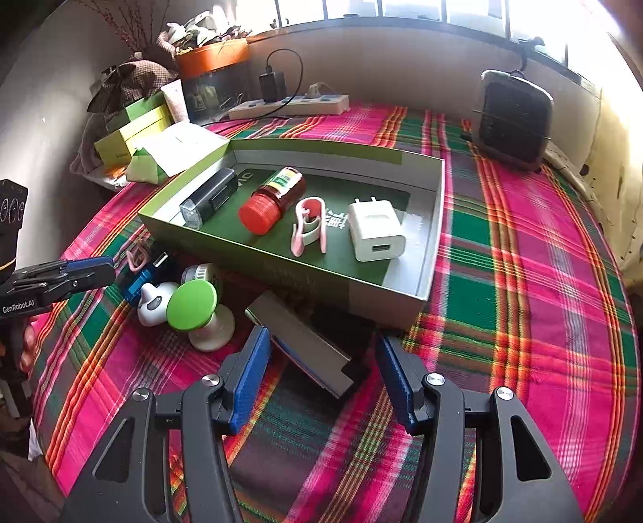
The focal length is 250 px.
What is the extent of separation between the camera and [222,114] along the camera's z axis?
53.6 centimetres

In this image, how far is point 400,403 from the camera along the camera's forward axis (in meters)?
0.074

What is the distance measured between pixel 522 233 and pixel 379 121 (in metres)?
0.298

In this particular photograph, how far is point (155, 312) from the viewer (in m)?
0.129

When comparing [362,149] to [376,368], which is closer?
[376,368]

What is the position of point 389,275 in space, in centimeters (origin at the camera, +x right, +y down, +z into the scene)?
(4.5, 0.3, 15.6)

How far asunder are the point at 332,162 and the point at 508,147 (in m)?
0.256

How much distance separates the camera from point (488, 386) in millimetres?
103

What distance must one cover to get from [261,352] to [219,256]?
3.32 inches

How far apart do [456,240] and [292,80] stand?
0.622m

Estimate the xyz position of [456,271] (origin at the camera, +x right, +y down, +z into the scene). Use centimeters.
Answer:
(9.5, 0.1, 15.4)

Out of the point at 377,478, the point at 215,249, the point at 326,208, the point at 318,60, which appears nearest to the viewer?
the point at 377,478

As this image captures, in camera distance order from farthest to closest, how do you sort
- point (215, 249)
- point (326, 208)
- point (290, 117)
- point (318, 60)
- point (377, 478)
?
1. point (318, 60)
2. point (290, 117)
3. point (326, 208)
4. point (215, 249)
5. point (377, 478)

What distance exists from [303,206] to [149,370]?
165mm

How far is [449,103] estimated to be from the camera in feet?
1.262

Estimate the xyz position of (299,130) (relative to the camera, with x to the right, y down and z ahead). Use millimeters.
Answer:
(-31, -212, 334)

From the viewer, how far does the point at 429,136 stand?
30.7 cm

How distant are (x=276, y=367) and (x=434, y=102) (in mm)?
567

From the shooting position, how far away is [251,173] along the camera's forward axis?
26.0 cm

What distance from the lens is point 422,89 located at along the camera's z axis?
0.395 m

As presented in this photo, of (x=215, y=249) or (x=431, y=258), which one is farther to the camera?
(x=215, y=249)

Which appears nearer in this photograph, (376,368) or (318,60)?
(376,368)

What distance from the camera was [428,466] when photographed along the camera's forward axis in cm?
4.2
